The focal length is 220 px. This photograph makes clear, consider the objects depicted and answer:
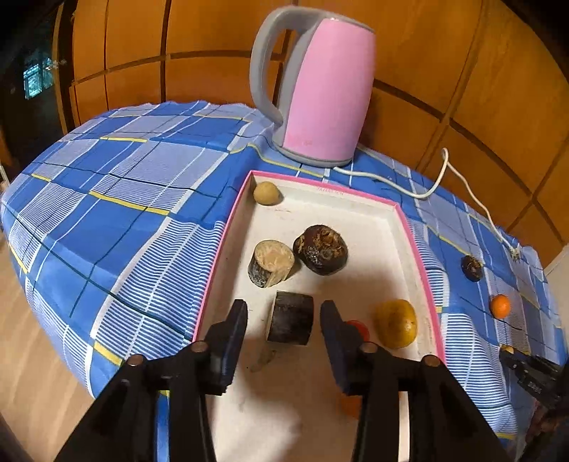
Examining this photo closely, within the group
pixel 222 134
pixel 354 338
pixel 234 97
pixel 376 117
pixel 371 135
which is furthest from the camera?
pixel 234 97

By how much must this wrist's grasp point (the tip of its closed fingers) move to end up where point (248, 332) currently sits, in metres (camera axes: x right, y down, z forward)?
(-0.025, 0.028, 0.023)

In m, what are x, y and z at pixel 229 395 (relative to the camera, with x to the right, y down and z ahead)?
(-0.036, 0.101, 0.121)

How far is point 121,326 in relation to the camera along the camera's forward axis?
0.131 metres

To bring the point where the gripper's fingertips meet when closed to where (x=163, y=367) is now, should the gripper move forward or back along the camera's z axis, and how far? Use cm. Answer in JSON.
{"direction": "back", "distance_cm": 6.3}

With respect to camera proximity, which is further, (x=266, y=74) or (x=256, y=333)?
(x=266, y=74)

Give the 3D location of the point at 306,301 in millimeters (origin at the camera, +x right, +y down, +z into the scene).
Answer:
(15, 36, 142)

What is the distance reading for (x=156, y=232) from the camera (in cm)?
19.9

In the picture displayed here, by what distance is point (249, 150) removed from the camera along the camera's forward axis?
29.5cm

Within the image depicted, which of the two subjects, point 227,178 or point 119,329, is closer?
point 119,329

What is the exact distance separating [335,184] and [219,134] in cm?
22.5

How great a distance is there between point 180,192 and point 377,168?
33.3cm

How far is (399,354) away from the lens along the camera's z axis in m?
0.157

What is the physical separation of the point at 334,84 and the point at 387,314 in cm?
27.9

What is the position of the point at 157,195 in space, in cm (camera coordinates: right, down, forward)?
(-15.8, -6.6, 23.7)

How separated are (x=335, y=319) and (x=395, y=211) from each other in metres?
0.205

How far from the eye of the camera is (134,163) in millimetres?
275

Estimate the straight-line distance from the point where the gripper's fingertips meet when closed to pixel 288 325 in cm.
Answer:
1.6

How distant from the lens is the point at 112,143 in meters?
0.316

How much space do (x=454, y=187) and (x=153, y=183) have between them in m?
0.630

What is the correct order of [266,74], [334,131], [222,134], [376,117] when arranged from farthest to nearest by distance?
1. [376,117]
2. [222,134]
3. [334,131]
4. [266,74]

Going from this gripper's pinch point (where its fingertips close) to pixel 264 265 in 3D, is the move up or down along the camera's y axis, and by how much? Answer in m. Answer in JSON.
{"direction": "up", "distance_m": 0.021}

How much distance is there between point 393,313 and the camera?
6.26 inches

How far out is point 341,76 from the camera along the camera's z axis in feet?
0.706

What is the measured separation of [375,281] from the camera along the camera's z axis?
0.667 feet

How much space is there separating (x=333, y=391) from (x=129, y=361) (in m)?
0.135

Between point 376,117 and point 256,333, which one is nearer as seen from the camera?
point 256,333
